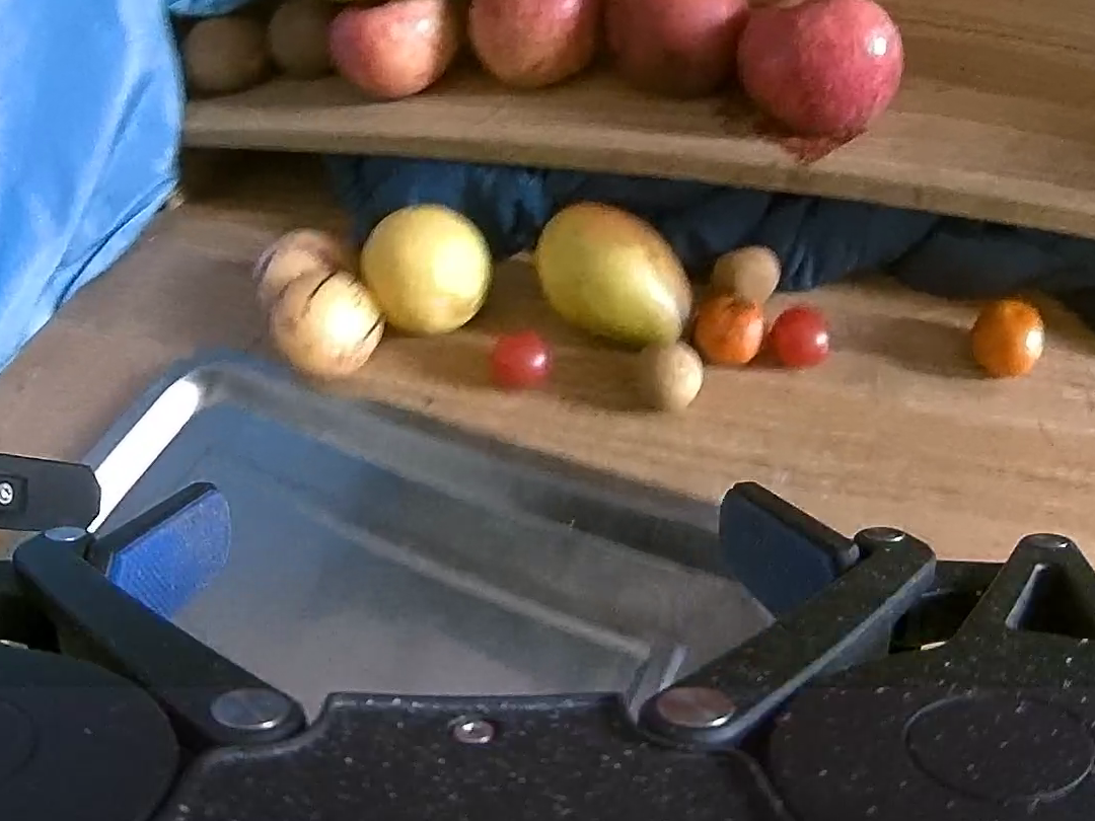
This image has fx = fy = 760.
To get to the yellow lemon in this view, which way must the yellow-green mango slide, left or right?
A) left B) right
A

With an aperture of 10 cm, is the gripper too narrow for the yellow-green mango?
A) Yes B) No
B

